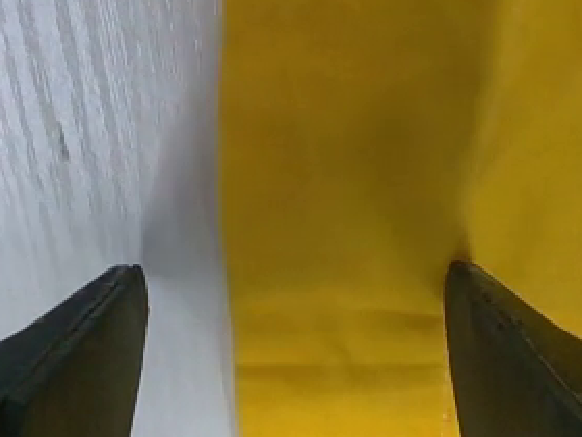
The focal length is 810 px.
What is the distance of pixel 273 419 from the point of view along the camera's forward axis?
167 mm

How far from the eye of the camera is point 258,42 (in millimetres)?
125

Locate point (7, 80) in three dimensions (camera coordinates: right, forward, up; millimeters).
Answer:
(-48, 135, 23)

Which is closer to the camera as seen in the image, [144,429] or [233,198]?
[233,198]

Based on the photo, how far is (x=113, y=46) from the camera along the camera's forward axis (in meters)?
0.131

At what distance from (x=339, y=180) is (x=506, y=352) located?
4.4 cm

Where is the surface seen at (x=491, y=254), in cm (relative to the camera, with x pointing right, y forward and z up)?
(3.5, 14.2, -0.6)

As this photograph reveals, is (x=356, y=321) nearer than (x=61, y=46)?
No

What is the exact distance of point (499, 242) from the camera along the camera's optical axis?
0.140 m

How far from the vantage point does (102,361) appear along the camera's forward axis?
4.67 inches

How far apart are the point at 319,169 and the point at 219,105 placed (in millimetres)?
20

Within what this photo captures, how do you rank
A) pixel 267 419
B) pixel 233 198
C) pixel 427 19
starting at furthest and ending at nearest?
pixel 267 419 → pixel 233 198 → pixel 427 19

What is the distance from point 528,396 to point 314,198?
5.6 centimetres

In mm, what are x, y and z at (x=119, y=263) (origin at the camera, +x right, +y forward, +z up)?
(-32, 153, -8)

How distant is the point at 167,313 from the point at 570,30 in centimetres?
8.9

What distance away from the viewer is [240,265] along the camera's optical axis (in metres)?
0.148

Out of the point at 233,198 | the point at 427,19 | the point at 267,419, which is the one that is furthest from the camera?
the point at 267,419

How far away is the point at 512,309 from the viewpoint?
0.118 metres

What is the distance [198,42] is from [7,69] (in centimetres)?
3.3

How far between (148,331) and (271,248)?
0.111ft

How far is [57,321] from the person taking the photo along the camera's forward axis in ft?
0.375

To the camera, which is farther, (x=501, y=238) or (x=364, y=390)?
(x=364, y=390)

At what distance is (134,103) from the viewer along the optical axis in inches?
5.34
